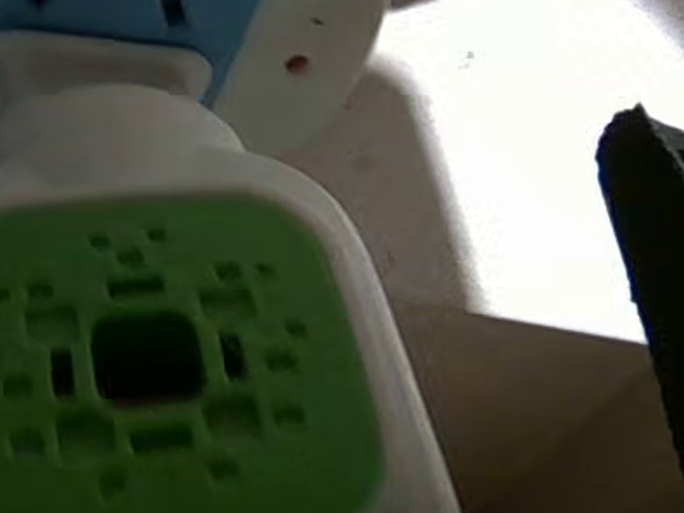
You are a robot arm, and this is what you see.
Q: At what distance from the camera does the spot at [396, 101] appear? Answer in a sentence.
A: In this image, the depth of the spot at [396, 101] is roughly 0.188 meters.
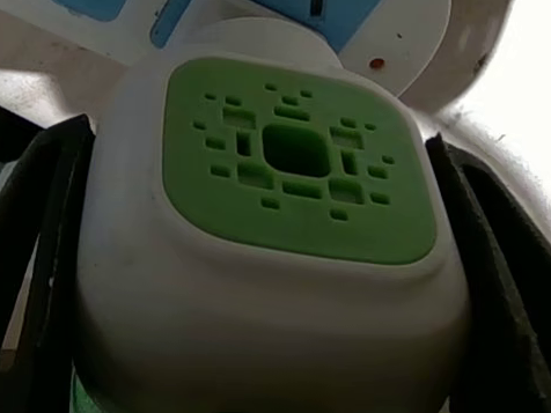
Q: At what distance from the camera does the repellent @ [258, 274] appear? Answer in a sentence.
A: In this image, the depth of the repellent @ [258, 274] is roughly 0.082 meters.
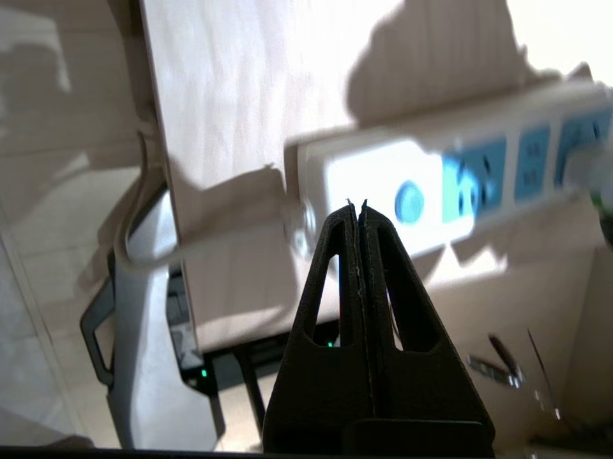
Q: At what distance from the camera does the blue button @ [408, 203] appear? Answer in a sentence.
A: In this image, the depth of the blue button @ [408, 203] is roughly 0.167 meters.
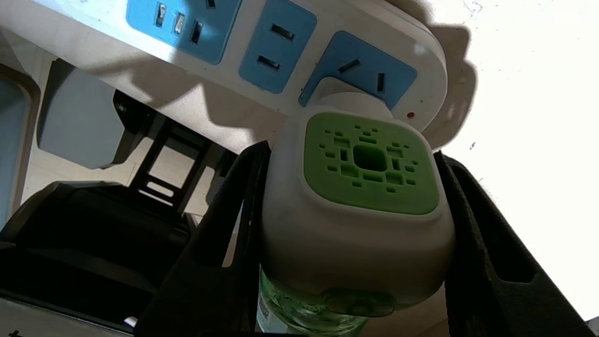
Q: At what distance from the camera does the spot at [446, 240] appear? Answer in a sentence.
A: In this image, the depth of the spot at [446, 240] is roughly 0.084 meters.
